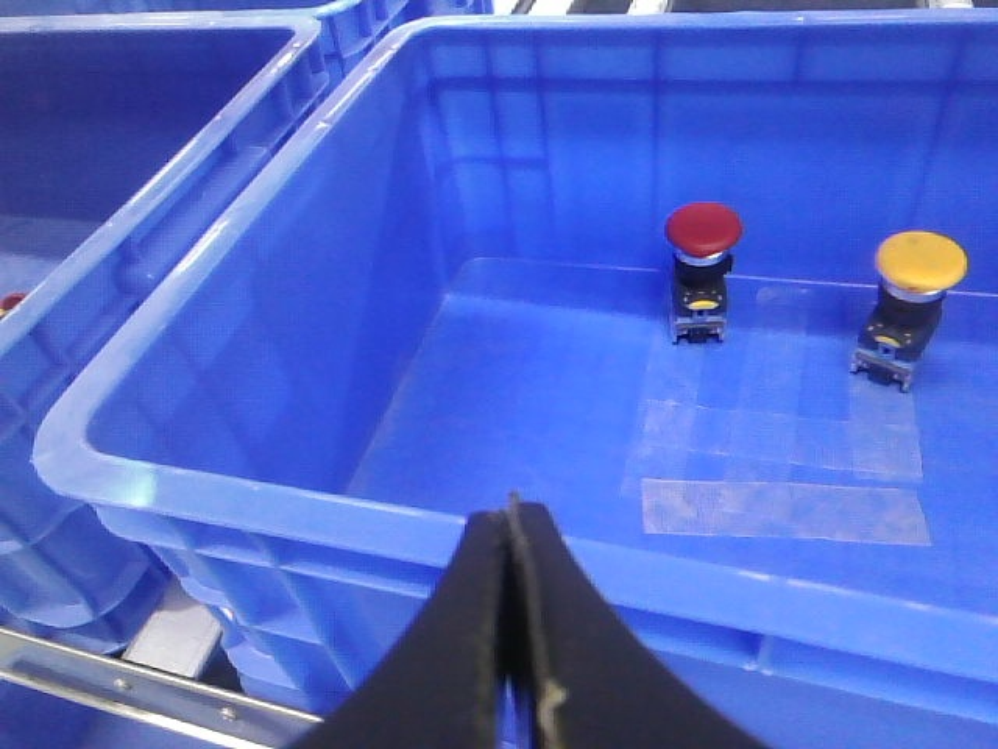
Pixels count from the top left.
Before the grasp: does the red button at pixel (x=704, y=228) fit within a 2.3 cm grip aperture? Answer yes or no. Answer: No
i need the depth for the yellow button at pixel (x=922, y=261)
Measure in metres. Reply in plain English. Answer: The yellow button at pixel (x=922, y=261) lies at roughly 0.360 m from the camera.
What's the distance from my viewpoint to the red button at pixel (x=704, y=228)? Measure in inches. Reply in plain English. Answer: From the lens, the red button at pixel (x=704, y=228) is about 15.9 in away.
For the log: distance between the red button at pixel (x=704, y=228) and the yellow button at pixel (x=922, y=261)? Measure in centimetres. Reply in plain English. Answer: The distance separating the red button at pixel (x=704, y=228) and the yellow button at pixel (x=922, y=261) is roughly 10.1 cm.
